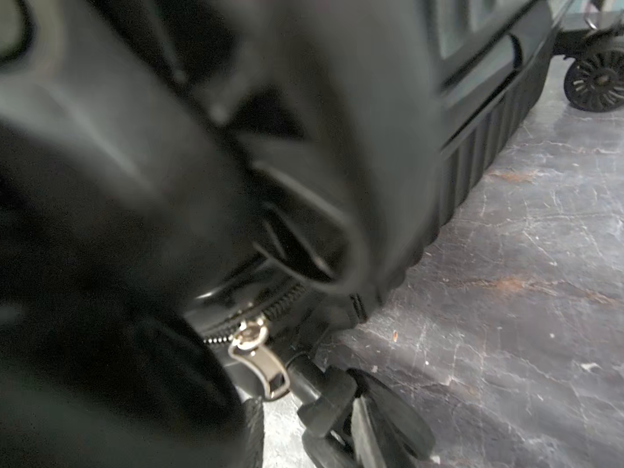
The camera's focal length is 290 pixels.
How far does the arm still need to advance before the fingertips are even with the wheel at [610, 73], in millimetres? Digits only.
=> 218
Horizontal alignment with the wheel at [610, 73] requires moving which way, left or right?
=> right
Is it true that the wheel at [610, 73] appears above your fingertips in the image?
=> yes
